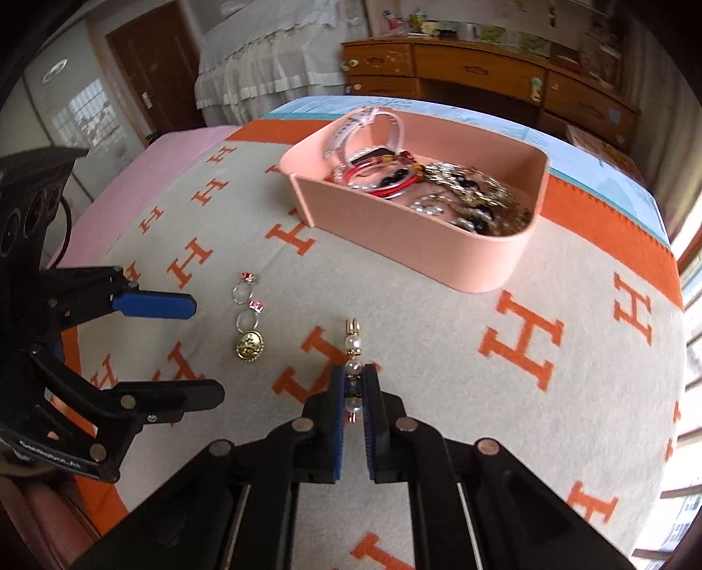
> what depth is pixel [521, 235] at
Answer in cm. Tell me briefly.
The distance from the camera to pixel [521, 235] is 10.3 cm.
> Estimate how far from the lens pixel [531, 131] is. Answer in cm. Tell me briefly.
From the lens, pixel [531, 131] is about 24.3 cm away.
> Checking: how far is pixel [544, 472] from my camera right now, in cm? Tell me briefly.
The camera is separated from pixel [544, 472] by 8.6 cm.
